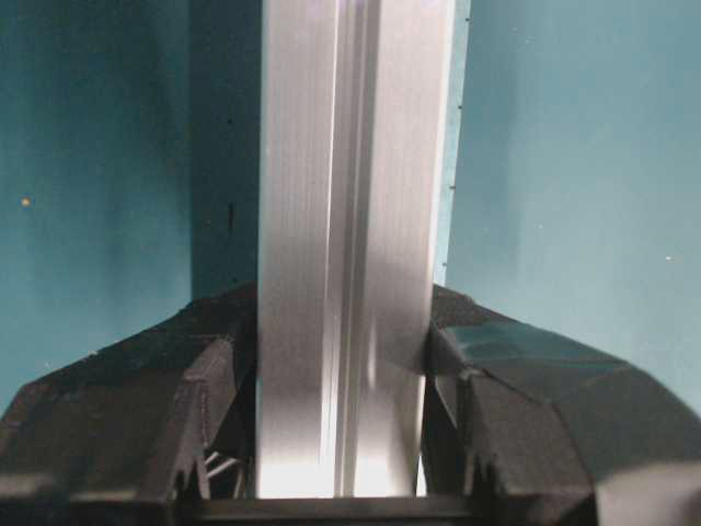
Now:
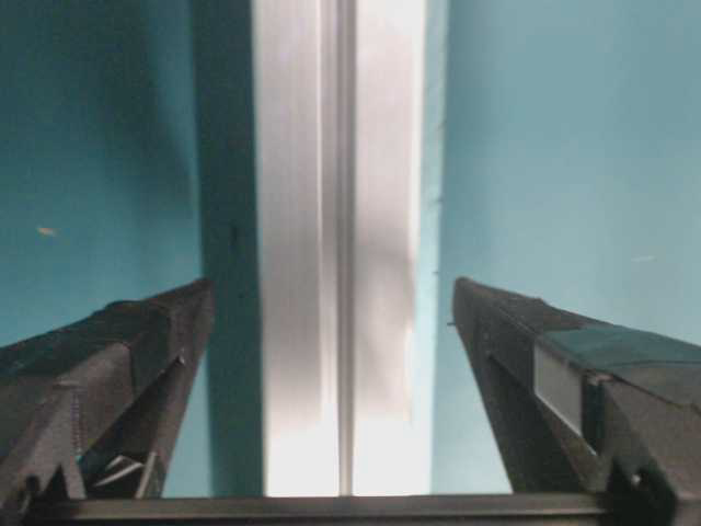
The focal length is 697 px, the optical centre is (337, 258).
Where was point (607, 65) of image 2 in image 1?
[656, 47]
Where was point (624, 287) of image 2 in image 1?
[649, 294]
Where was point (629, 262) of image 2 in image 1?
[657, 267]
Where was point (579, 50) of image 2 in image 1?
[626, 29]
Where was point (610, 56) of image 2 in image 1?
[660, 37]
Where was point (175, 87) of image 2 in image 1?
[161, 45]
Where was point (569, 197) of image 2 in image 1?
[598, 194]
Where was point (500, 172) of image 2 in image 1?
[524, 162]
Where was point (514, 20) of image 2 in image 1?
out of view
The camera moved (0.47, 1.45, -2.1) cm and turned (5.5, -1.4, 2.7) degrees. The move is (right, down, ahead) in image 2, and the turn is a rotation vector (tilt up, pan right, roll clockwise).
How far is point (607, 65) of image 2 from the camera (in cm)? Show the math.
Match in image 1: (656, 47)
Lens distortion: small
Corrected for the turn = (656, 47) rotated by (-5.5, 1.4, -2.7) degrees = (660, 101)
Disparity in x = 660 - 607 = 53 px
Pixels from centre = 660 - 337 = 323 px
Depth = (focal length * move right - pixels from centre * move ahead) / disparity = (697 * 0.47 - 323 * (-2.1)) / 53 = (327.59 - (-678.3)) / 53 = 1005.89 / 53 = 19.0 cm
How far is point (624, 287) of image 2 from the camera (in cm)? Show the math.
Match in image 1: (649, 294)
Lens distortion: small
Corrected for the turn = (649, 294) rotated by (-5.5, 1.4, -2.7) degrees = (675, 347)
Disparity in y = 347 - 287 = 60 px
Pixels from centre = 347 - 258 = 89 px
Depth = (focal length * move down - pixels from centre * move ahead) / disparity = (697 * 1.45 - 89 * (-2.1)) / 60 = (1010.65 - (-186.9)) / 60 = 1197.55 / 60 = 20.0 cm
